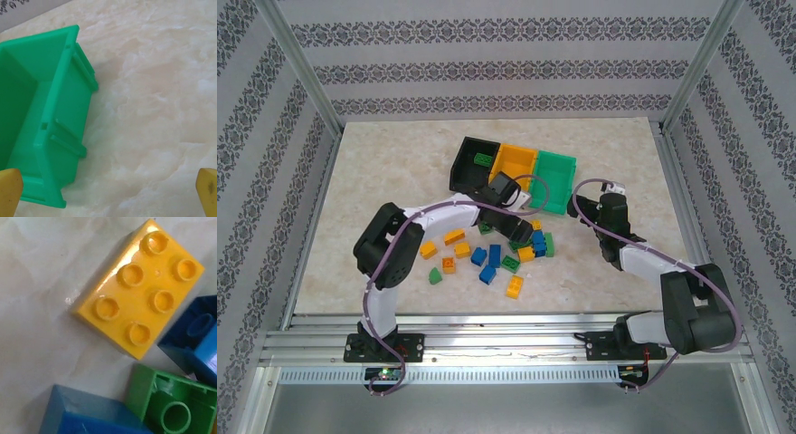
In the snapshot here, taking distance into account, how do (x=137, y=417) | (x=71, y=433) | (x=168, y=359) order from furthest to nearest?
(x=168, y=359) > (x=137, y=417) > (x=71, y=433)

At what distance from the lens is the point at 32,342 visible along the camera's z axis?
0.122 metres

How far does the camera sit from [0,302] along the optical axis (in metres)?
0.118

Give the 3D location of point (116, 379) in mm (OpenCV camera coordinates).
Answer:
(4, 24, 132)

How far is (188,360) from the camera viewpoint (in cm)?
12.0

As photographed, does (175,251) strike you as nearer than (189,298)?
Yes

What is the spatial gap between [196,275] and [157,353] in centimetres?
4.1

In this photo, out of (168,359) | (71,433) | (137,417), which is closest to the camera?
(71,433)

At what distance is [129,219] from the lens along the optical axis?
0.431 feet

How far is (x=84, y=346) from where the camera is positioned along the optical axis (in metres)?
0.128

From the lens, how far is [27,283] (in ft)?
0.395

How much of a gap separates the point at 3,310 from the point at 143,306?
2.24 inches

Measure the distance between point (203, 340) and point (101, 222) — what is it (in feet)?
0.220

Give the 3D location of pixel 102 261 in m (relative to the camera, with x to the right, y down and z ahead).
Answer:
(-0.003, -0.029, 0.129)

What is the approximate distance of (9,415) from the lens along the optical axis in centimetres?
12.0

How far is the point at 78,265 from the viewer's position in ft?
0.413

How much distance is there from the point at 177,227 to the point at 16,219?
0.243 feet

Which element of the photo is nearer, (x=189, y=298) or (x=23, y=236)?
(x=23, y=236)

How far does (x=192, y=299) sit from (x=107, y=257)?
46mm

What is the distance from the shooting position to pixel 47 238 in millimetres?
122

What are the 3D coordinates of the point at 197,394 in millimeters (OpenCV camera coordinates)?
(38, 29, 125)

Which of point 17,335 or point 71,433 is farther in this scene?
point 17,335
